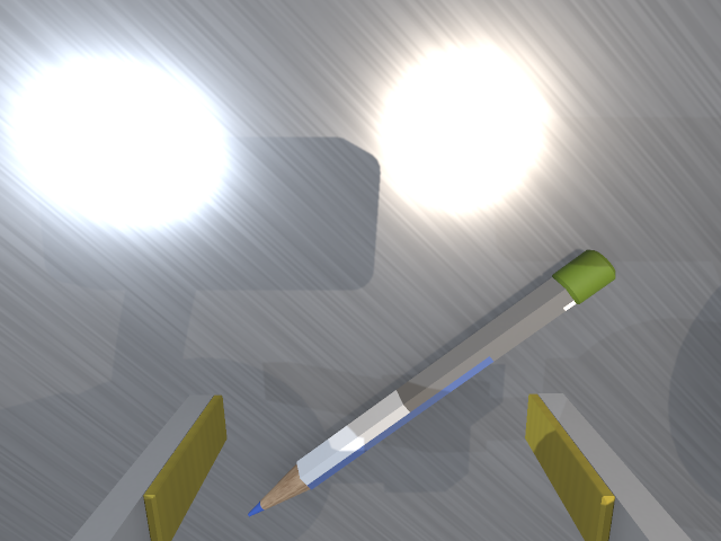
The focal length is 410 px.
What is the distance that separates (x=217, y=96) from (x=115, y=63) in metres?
0.03

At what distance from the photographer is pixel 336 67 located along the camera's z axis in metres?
0.10

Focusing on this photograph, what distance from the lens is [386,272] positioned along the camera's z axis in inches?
4.45

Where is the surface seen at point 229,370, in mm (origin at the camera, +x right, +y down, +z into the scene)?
(-39, 29, 120)

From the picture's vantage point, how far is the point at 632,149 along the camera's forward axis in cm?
10.5

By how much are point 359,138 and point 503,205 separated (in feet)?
0.14

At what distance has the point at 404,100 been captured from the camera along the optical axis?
0.337ft

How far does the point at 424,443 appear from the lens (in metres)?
0.13

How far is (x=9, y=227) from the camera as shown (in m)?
0.11

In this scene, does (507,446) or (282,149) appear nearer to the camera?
(282,149)

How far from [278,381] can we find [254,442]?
0.02 metres

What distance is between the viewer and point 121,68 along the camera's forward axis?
0.10 metres

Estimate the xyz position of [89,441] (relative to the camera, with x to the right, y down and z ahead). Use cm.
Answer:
(-8.4, 5.3, 12.5)

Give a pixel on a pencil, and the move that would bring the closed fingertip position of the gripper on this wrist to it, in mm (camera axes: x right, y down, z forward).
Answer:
[446, 374], offset (20, -7, 12)

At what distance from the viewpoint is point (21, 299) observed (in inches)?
4.52

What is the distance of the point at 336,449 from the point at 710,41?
0.467ft

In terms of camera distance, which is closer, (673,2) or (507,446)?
(673,2)
